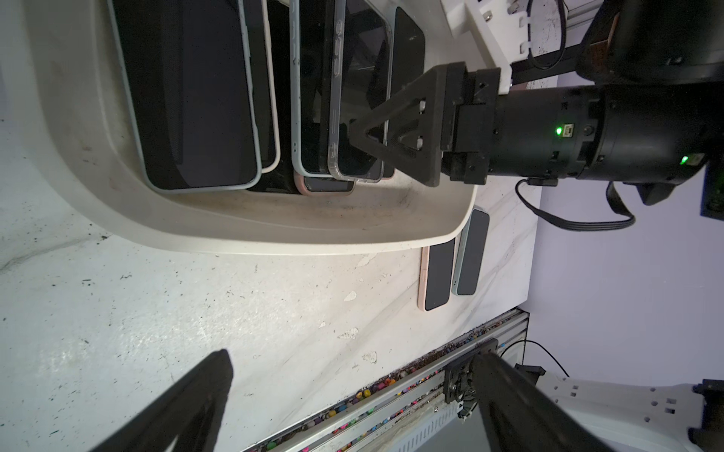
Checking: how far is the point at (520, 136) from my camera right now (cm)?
It's about 17.2 cm away.
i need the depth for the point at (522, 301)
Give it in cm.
It's about 68.7 cm away.
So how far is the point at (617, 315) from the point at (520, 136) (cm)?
Somewhere around 69.4 cm.
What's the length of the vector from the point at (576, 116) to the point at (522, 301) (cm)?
Estimated: 66.6 cm.
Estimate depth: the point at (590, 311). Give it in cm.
Approximately 62.3 cm.
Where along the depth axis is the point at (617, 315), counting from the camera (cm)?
About 58.8 cm from the camera.
